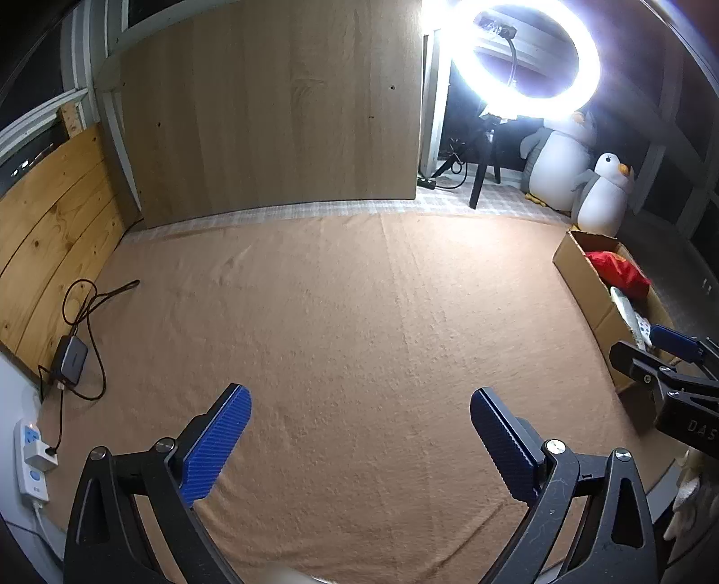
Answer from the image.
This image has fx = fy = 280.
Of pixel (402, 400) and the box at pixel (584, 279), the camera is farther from the box at pixel (584, 279).
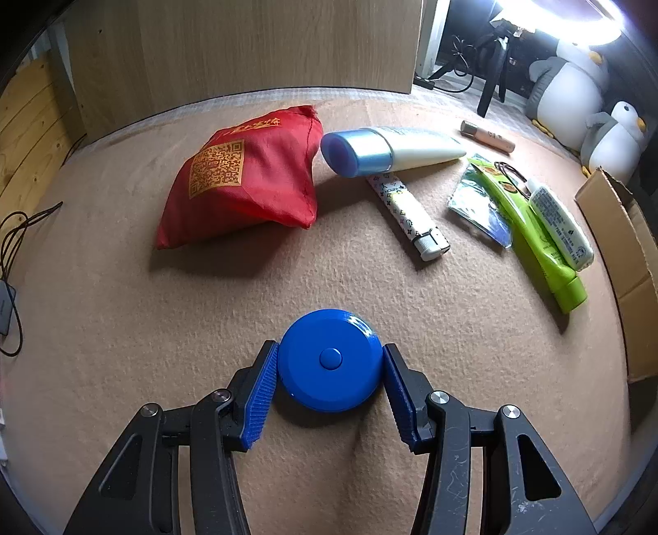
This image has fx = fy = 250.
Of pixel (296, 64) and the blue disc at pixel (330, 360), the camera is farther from pixel (296, 64).
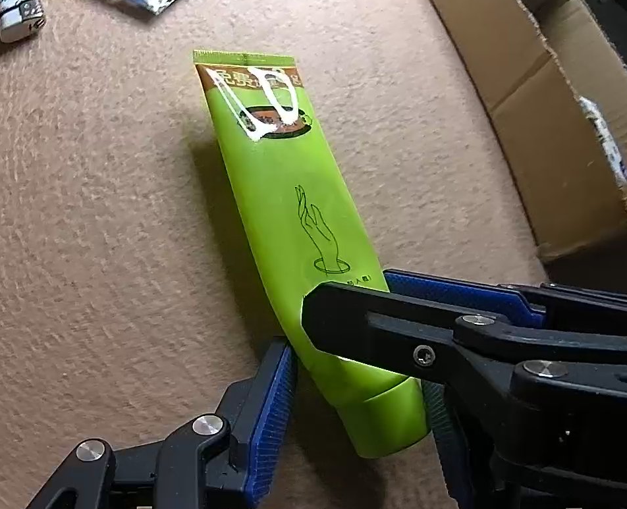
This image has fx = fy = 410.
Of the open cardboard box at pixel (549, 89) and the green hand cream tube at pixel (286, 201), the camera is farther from the open cardboard box.
